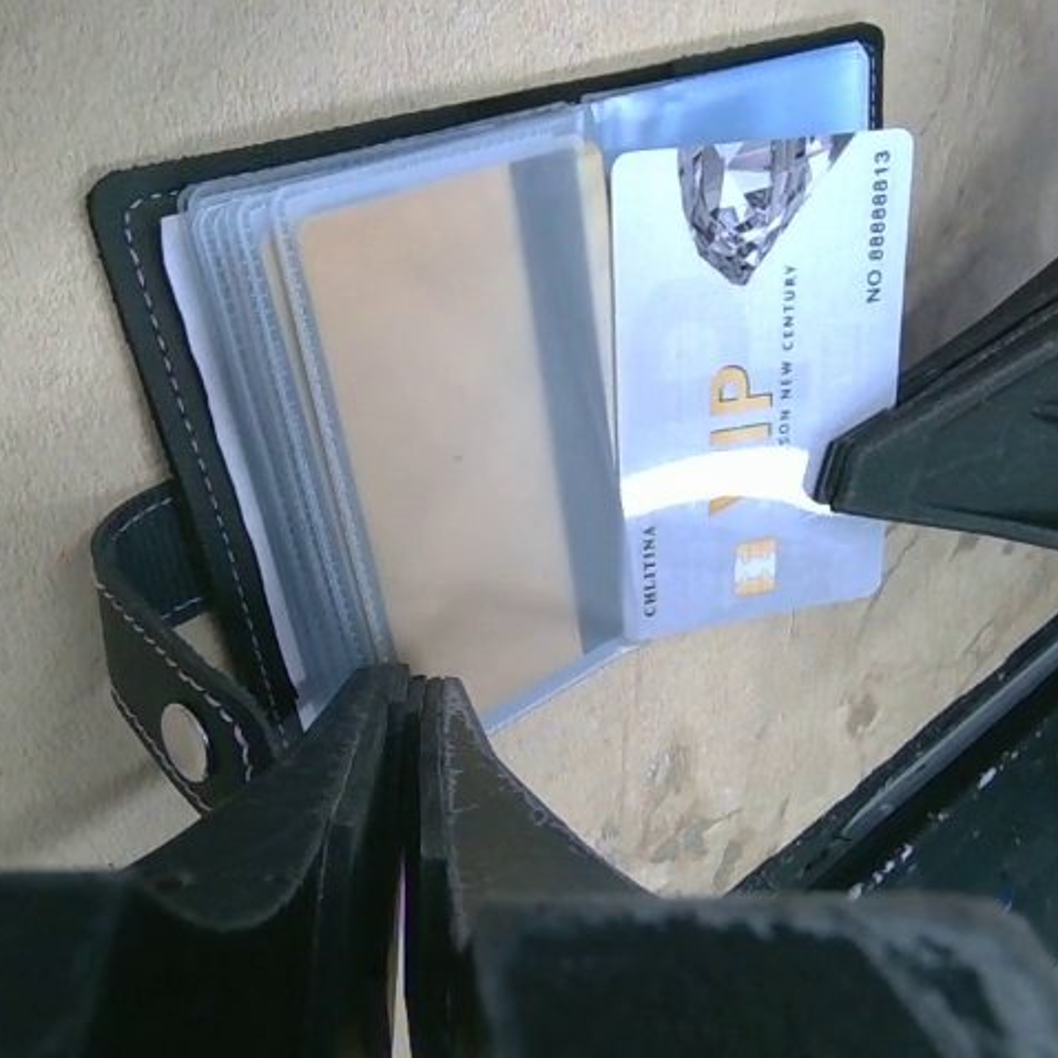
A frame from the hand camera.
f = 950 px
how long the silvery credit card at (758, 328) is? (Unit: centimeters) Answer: 8.4 cm
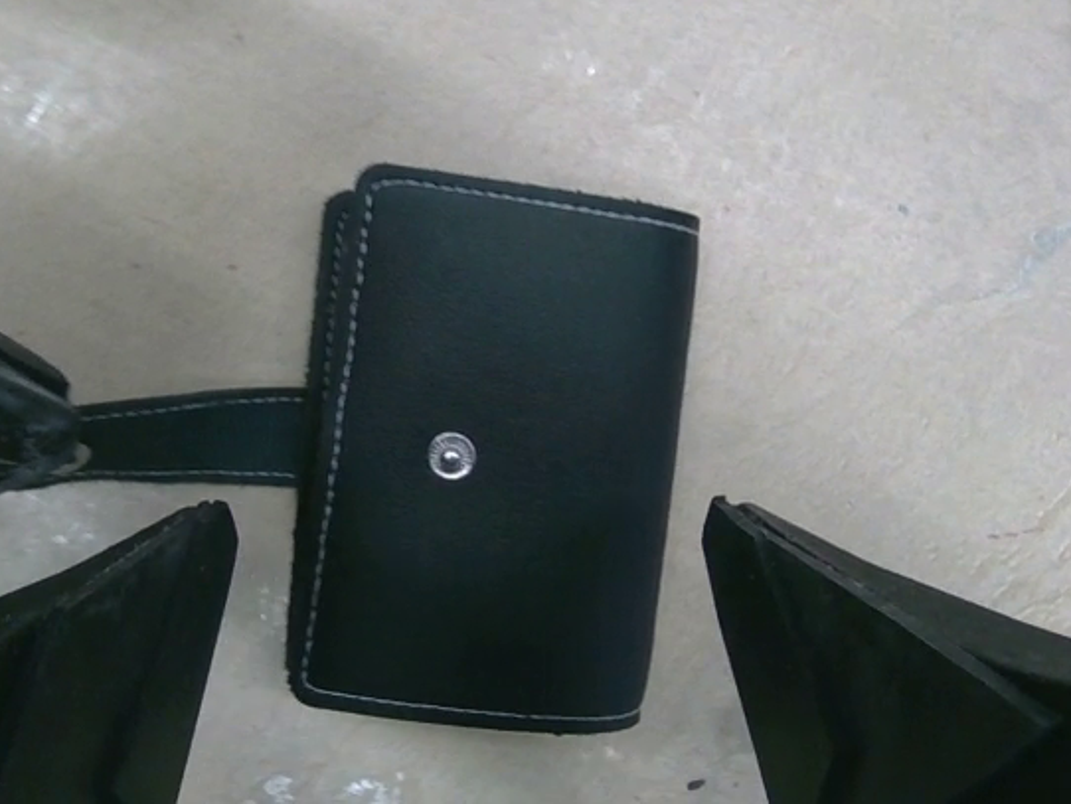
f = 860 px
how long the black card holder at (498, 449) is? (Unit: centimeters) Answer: 10.4 cm
